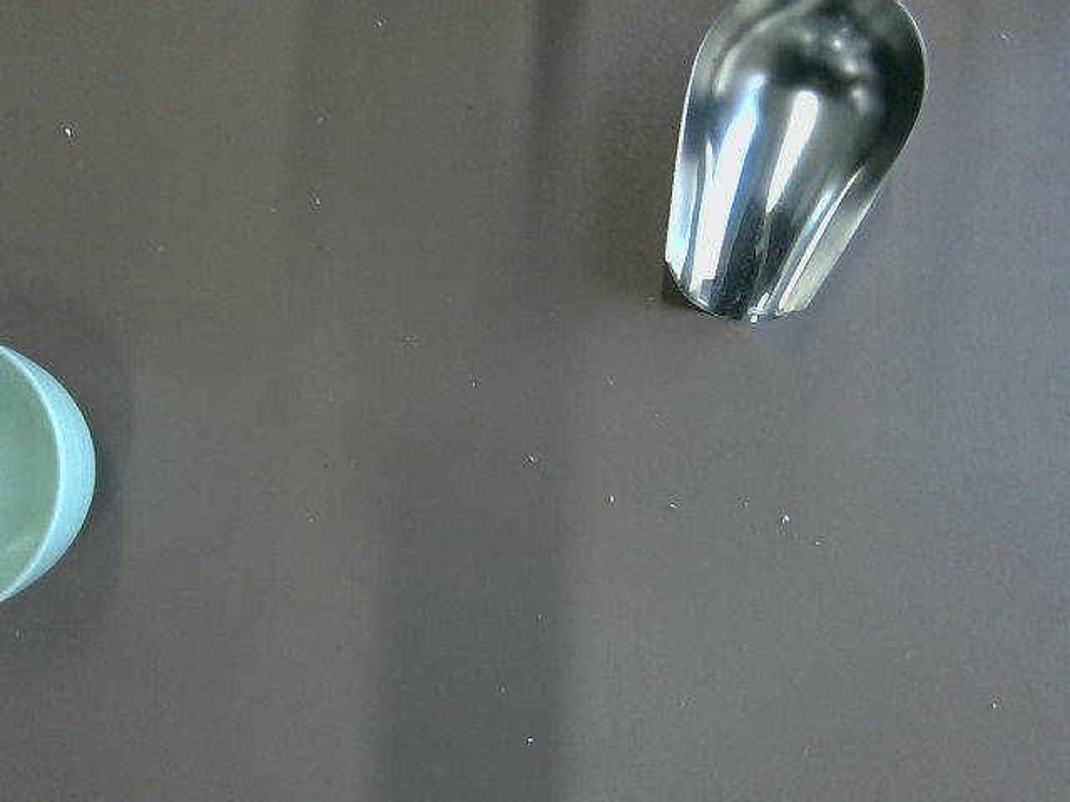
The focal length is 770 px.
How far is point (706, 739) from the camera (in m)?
0.36
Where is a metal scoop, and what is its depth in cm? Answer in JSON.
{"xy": [808, 87], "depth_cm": 34.1}
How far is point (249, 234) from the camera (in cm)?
39.4
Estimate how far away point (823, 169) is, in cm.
34.0
